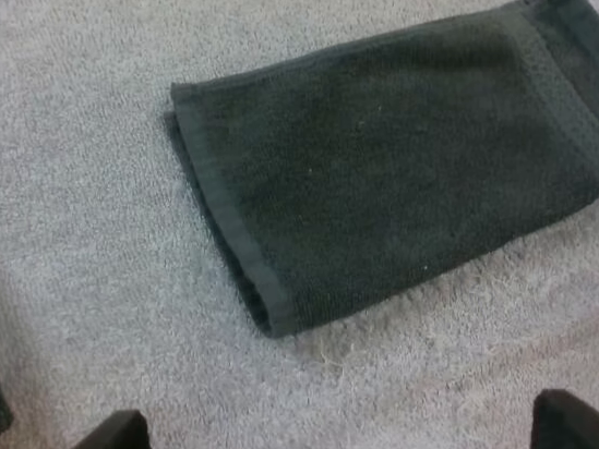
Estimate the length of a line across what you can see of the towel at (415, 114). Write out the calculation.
Actual size ≈ 13.0 cm
Opposite edges: (389, 33), (463, 263)
Apparent size = √((463 - 389)² + (263 - 33)²) = 242 px
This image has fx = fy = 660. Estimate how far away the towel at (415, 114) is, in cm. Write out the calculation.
Depth = focal length · actual size / apparent size = 660 · 13.0 / 242 = 35.5 cm
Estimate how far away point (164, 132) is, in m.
0.309
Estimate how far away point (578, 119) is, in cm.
36.9
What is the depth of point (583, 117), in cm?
37.0
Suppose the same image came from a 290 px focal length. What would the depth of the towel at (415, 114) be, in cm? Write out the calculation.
Depth = focal length · actual size / apparent size = 290 · 13.0 / 242 = 15.6 cm
